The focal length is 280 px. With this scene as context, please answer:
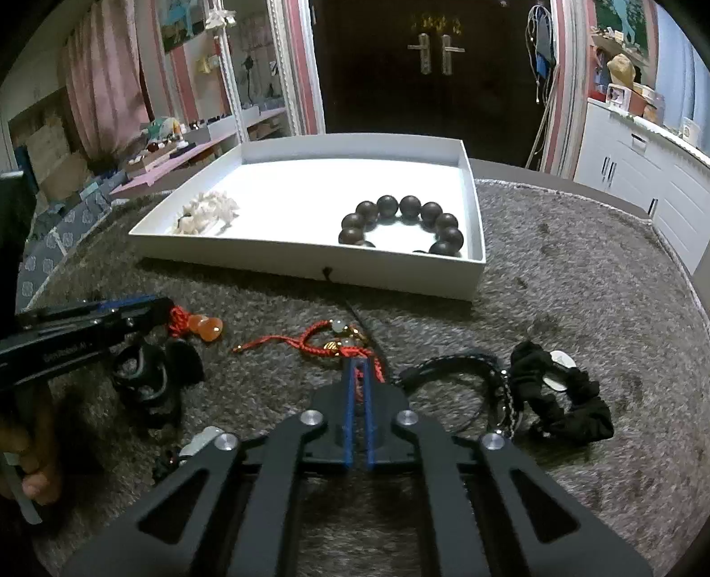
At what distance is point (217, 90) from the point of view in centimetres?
124.2

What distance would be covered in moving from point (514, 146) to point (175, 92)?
7.612ft

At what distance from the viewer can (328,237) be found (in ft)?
0.737

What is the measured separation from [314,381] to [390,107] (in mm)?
1774

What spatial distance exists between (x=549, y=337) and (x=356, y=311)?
125 millimetres

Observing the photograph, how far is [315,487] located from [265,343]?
3.48 inches

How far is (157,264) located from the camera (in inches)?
9.02

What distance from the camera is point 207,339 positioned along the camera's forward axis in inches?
6.22

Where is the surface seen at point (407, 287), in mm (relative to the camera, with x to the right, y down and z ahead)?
(33, -1, 171)

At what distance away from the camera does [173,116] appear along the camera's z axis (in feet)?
4.595

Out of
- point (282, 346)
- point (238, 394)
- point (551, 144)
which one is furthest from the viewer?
point (551, 144)

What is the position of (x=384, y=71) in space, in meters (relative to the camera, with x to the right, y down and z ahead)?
(0.172, -1.304, 1.279)

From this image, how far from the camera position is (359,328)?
0.528ft

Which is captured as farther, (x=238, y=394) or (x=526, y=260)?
(x=526, y=260)

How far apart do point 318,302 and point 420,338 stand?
6.9 centimetres

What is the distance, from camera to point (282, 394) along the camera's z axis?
0.134 m

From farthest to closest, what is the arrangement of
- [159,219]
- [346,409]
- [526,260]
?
[159,219] → [526,260] → [346,409]

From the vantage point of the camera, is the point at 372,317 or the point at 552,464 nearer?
the point at 552,464

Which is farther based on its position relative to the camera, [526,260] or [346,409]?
[526,260]

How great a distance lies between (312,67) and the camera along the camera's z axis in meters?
1.280

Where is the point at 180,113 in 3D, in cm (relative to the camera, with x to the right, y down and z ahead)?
(-125.1, -125.5, 138.3)

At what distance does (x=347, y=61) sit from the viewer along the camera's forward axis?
1.272 meters

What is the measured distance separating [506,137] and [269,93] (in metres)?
1.839
